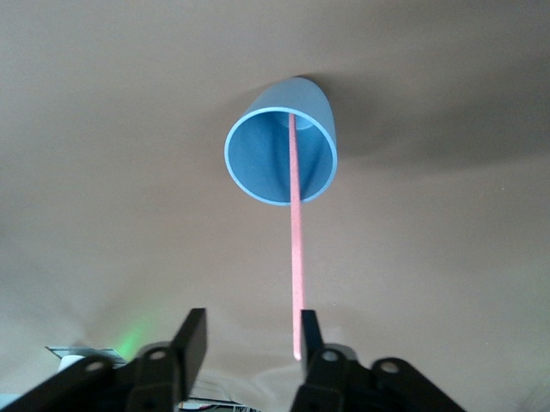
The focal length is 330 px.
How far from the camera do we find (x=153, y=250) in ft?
1.56

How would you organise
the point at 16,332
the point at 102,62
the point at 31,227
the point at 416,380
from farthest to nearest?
the point at 16,332 > the point at 31,227 > the point at 102,62 > the point at 416,380

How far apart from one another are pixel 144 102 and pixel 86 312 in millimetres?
476

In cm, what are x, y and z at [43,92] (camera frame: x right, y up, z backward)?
(-24.5, 12.1, -34.5)

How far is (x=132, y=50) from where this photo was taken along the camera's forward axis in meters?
0.30

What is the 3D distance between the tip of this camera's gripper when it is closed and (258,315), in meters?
0.39

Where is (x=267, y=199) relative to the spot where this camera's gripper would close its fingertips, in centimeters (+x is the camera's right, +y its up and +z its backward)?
(0.4, 6.6, -8.4)

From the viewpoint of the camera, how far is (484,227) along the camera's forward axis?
1.183 feet

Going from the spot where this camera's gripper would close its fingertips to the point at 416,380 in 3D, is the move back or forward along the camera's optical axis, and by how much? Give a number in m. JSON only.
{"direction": "back", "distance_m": 0.063}

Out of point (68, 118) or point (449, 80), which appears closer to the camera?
point (449, 80)

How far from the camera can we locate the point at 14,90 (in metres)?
0.35

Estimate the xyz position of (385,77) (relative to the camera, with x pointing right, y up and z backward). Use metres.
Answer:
(0.093, 0.111, -0.283)

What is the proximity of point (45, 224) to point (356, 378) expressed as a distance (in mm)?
520

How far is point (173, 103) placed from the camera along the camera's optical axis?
1.081ft

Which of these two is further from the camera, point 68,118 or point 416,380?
point 68,118

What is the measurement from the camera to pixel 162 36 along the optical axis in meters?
0.29

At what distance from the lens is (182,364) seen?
0.12m

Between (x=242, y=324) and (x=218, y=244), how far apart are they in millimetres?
187

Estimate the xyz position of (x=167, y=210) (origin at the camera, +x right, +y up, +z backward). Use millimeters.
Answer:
(-140, -4, -423)

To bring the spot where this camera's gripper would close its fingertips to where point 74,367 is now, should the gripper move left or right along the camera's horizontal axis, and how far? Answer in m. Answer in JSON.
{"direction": "left", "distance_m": 0.056}

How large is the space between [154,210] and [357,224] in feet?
0.83

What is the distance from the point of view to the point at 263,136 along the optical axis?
0.29 meters

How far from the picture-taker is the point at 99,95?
13.28 inches

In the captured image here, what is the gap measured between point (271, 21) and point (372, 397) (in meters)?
0.27

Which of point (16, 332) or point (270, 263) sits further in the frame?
point (16, 332)

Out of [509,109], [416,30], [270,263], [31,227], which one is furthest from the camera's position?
[31,227]

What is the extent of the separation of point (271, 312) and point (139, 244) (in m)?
0.22
